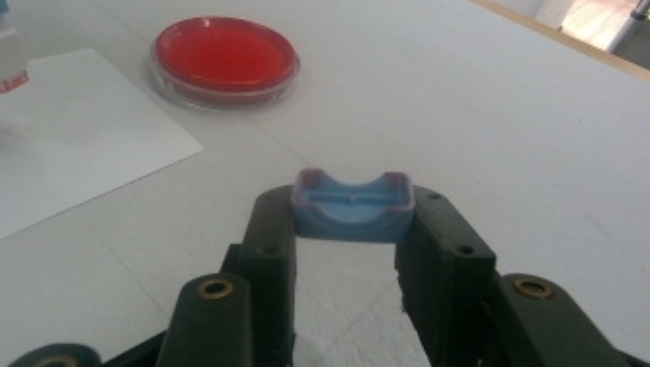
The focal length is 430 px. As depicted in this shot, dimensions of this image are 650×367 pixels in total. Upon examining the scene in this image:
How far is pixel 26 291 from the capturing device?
12.9 cm

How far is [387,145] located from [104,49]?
0.167 m

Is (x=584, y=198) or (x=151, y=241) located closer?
(x=151, y=241)

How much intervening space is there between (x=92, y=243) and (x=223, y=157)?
0.218 ft

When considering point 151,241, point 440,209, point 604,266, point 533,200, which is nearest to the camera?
point 440,209

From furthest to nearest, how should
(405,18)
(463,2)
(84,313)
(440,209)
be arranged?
(463,2), (405,18), (84,313), (440,209)

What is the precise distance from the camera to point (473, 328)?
67 mm

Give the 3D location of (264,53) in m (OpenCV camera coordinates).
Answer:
(-0.034, -0.073, 0.239)

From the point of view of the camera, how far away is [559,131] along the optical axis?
0.868ft

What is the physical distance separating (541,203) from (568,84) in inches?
5.93

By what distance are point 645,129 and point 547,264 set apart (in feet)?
0.567

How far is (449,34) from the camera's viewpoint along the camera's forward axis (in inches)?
13.47

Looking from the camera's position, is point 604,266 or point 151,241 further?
point 604,266

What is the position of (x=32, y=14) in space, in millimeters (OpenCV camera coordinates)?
(-174, -101, 248)

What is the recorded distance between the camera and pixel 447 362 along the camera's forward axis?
0.223 feet

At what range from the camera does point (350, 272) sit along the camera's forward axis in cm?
15.9

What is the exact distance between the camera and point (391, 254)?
169mm

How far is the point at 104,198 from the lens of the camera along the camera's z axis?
162mm

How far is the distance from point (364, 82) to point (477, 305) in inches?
8.32

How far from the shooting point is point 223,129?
0.673 feet

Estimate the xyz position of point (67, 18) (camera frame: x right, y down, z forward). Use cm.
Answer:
(-15.5, -9.9, 25.2)

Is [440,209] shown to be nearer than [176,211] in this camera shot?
Yes

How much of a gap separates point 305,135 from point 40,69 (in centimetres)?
14.0
